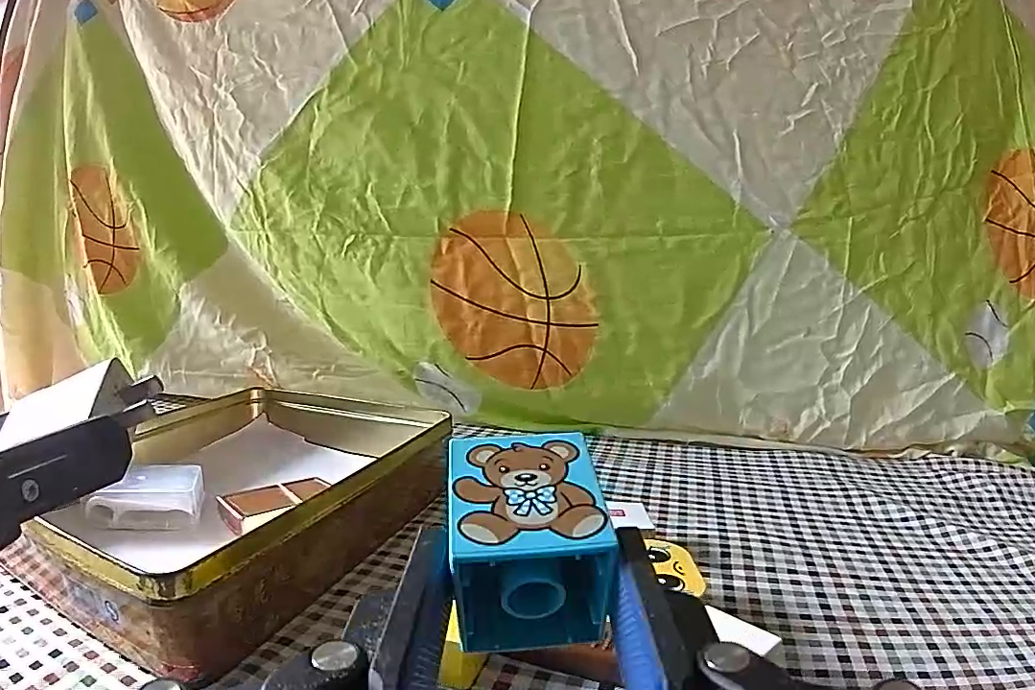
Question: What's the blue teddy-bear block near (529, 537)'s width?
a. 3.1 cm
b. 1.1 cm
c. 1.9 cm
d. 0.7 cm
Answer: a

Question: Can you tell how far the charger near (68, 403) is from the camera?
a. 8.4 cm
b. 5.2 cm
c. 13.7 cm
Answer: c

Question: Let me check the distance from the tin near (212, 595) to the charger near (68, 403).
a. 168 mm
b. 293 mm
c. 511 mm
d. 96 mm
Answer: d

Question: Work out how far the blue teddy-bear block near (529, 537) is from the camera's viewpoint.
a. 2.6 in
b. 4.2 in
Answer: b

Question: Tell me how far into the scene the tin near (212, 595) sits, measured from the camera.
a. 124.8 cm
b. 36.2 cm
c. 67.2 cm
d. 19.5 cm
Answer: d

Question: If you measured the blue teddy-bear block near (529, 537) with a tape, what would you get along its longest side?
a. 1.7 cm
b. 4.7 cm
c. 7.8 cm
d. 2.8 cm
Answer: b

